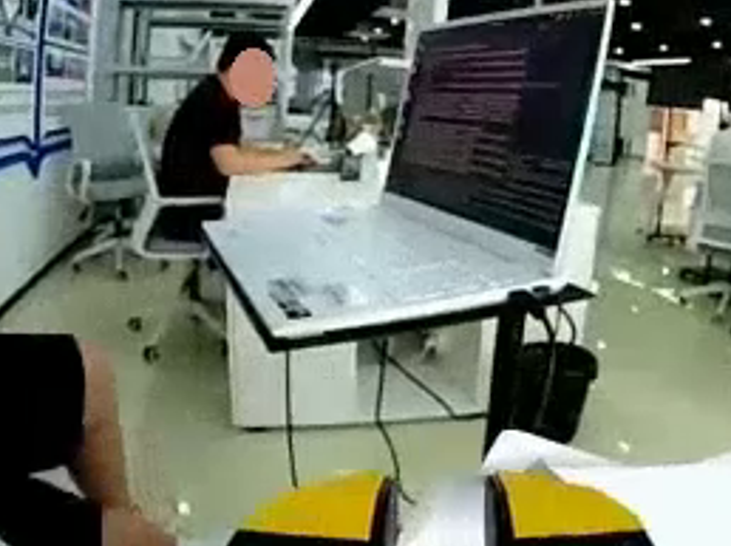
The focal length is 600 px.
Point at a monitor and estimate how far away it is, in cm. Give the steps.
Position in the image: (502, 91)
Edges: (473, 223), (520, 13)
Span in pixels = sqrt((520 - 473)^2 + (223 - 13)^2) = 215 px
Real span: about 22.0 cm
Distance from the camera = focal length * real span / span in pixels = 600 * 22.0 / 215 = 61.4 cm
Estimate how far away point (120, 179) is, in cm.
327.8
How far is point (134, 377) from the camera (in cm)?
203.5
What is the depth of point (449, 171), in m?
0.661
